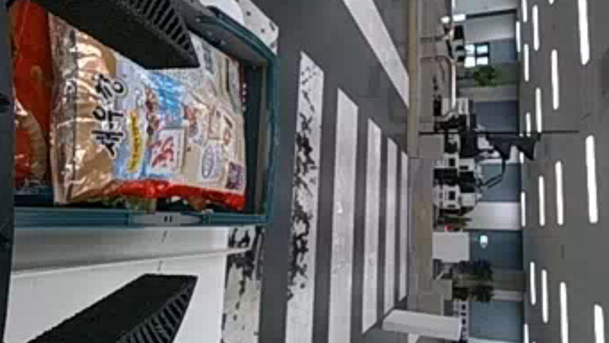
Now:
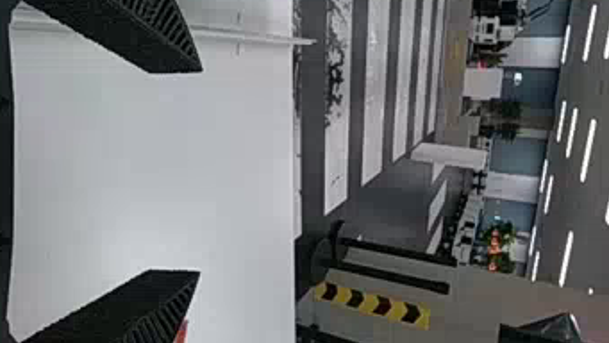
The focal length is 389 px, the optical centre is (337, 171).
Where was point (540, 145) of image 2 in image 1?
[517, 307]
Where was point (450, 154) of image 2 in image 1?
[424, 323]
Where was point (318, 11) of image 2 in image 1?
[284, 187]
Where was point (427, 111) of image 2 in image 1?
[398, 276]
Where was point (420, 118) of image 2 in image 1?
[391, 284]
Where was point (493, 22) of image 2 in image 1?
[454, 190]
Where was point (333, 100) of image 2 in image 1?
[296, 271]
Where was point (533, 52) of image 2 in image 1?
[495, 216]
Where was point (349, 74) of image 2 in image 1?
[314, 243]
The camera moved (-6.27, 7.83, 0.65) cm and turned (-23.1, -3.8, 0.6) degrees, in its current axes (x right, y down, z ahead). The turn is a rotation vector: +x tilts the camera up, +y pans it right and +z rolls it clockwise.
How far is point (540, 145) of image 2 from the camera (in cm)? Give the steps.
Same point in image 1: (517, 307)
Lens distortion: small
With the camera's turn undone = (517, 307) rotated by (23.1, 3.8, -0.6) degrees = (539, 145)
Shift in x = 539 - 540 = -1 px, too small to triangulate
Depth: about 1310.0 cm
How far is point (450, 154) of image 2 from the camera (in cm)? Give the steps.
Same point in image 1: (424, 323)
Lens distortion: small
With the camera's turn undone = (424, 323) rotated by (23.1, 3.8, -0.6) degrees = (446, 159)
Shift in y = 159 - 154 = 5 px, too small to triangulate
Depth: about 503.5 cm
